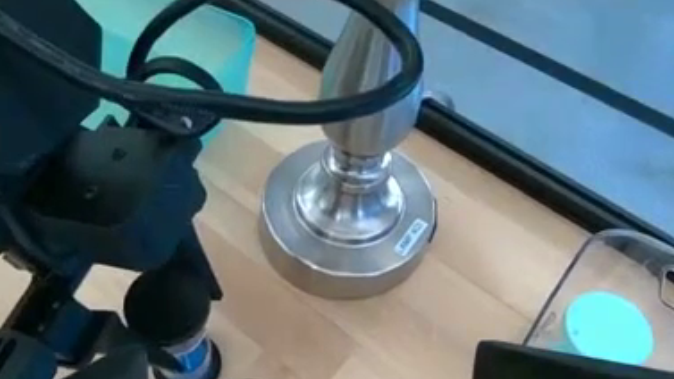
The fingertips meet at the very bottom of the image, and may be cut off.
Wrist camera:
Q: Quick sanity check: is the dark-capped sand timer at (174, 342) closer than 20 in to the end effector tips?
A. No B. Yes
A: B.
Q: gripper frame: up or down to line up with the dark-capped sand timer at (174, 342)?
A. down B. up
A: A.
